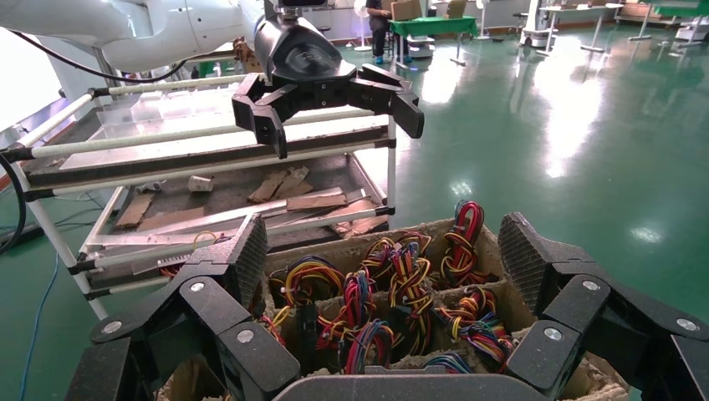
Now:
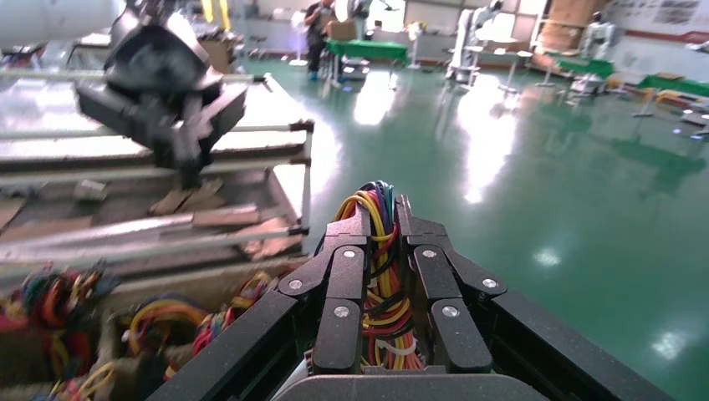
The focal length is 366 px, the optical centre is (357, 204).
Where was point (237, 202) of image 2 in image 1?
[323, 187]
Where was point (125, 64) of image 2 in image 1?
[282, 68]
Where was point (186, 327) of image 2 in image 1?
[322, 286]
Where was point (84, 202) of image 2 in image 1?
[196, 194]
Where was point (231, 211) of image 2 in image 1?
[319, 195]
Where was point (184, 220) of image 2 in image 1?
[279, 206]
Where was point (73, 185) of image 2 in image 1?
[186, 180]
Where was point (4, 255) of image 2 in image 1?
[146, 240]
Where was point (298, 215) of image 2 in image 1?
[383, 196]
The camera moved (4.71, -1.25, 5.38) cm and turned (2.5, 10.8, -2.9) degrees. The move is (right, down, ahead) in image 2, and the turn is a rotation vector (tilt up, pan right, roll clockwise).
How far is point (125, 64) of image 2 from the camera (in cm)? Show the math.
In image 1: (282, 68)
Lens distortion: small
With the camera's turn undone = (282, 68) rotated by (-2.5, -10.8, 2.9) degrees = (215, 73)
Parallax in x = 215 − 125 = 90 px
Pixels from centre = 215 − 357 = -142 px
Depth = (focal length × move right − pixels from centre × move ahead) ÷ parallax = (366 × 4.71 − (-142) × 5.38) ÷ 90 = (1723.86 − (-763.96)) ÷ 90 = 2487.82 ÷ 90 = 27.6 cm
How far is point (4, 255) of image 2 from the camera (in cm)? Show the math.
In image 1: (146, 240)
Lens distortion: small
With the camera's turn undone = (146, 240) rotated by (-2.5, -10.8, 2.9) degrees = (38, 248)
Parallax in x = 38 − 4 = 34 px
Pixels from centre = 38 − 357 = -319 px
Depth = (focal length × move right − pixels from centre × move ahead) ÷ parallax = (366 × 4.71 − (-319) × 5.38) ÷ 34 = (1723.86 − (-1716.22)) ÷ 34 = 3440.08 ÷ 34 = 101.2 cm
